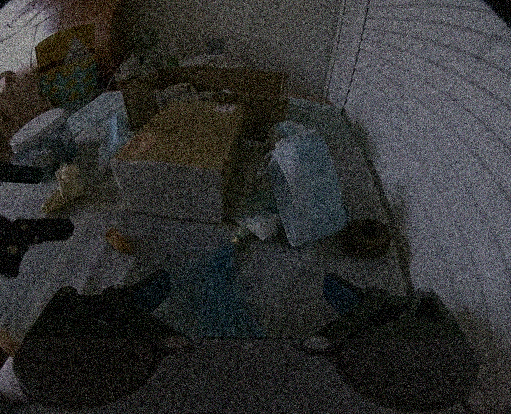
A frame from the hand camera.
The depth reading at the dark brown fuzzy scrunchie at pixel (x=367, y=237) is one hundred eighty-nine millimetres.
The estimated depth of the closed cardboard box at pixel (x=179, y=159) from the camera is one hundred sixty-five millimetres.
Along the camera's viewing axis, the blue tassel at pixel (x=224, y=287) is one hundred sixty-two millimetres out.
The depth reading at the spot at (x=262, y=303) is one hundred fifty-six millimetres.
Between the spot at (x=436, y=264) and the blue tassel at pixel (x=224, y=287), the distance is one hundred seventy-four millimetres.
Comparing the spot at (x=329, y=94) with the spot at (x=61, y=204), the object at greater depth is the spot at (x=329, y=94).
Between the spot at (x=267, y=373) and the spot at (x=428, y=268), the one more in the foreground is the spot at (x=267, y=373).
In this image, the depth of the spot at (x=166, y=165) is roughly one hundred sixty-two millimetres.
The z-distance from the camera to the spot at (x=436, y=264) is one hundred fifty-two millimetres.
